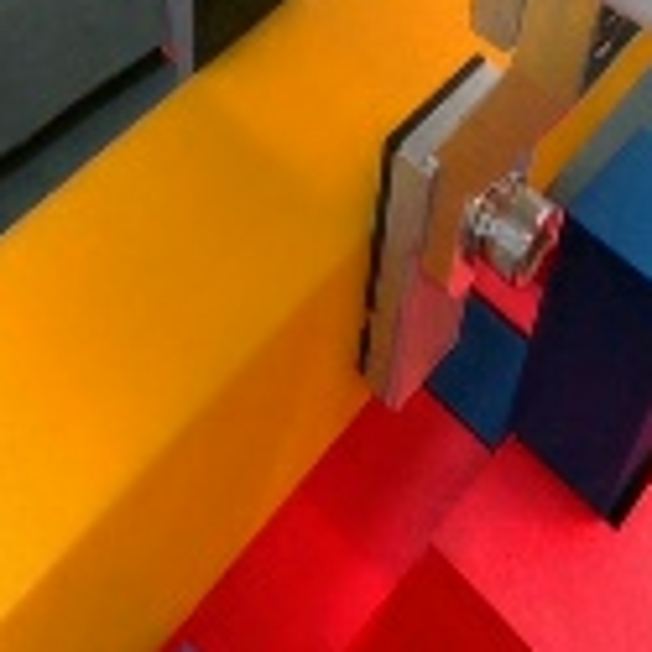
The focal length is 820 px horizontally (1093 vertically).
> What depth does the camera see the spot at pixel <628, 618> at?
18.8 cm
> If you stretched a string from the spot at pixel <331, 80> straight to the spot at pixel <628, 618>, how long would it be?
11.8 cm
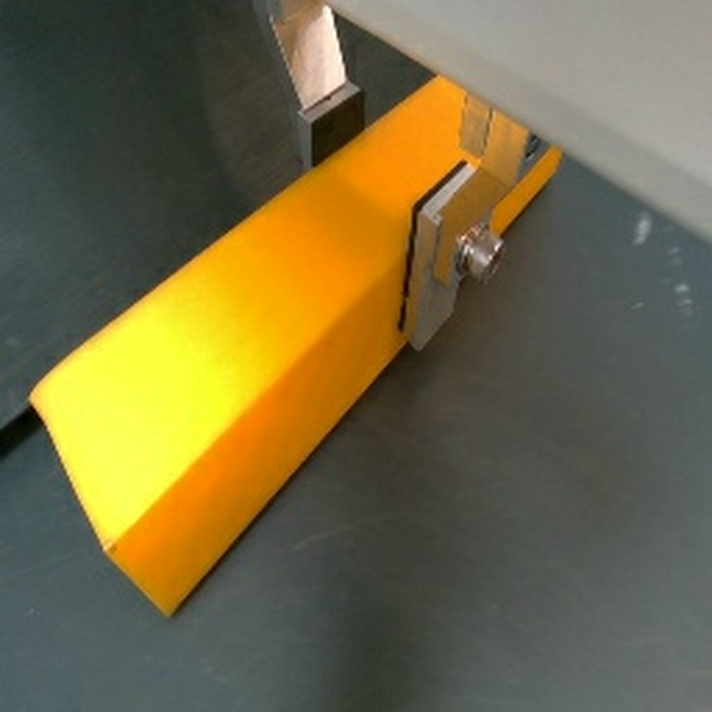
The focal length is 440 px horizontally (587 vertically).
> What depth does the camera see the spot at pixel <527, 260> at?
17.4 cm
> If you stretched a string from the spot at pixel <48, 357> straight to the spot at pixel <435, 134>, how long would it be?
13.5 cm
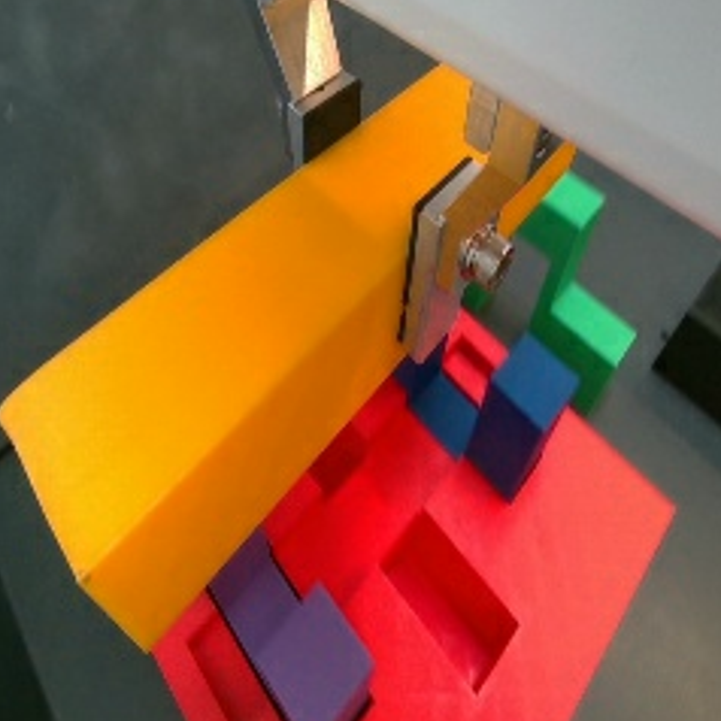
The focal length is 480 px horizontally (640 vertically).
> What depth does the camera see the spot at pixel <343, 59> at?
43.9 cm
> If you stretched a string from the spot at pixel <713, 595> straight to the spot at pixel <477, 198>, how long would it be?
29.0 cm
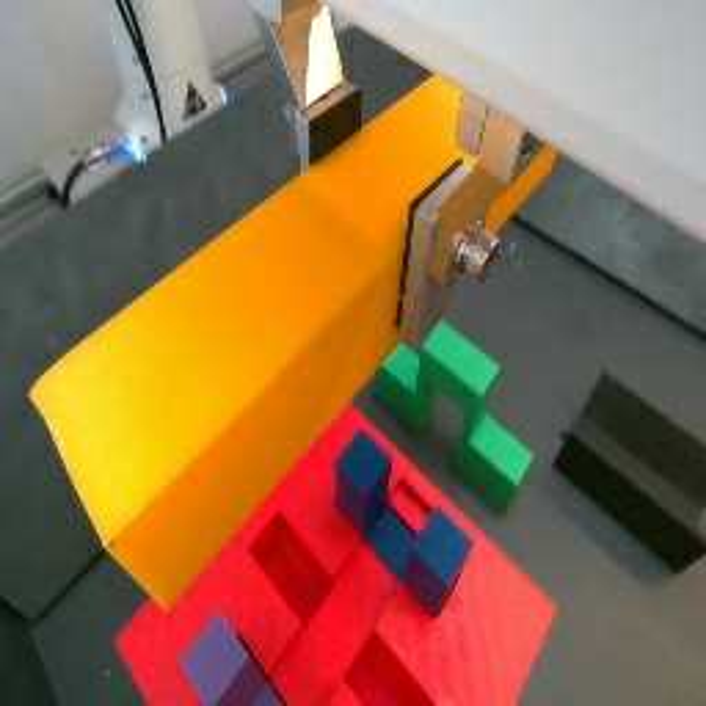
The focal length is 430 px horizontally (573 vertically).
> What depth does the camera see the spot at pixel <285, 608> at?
31.9 cm
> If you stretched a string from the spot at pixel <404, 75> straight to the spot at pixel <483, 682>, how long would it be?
55.0 cm
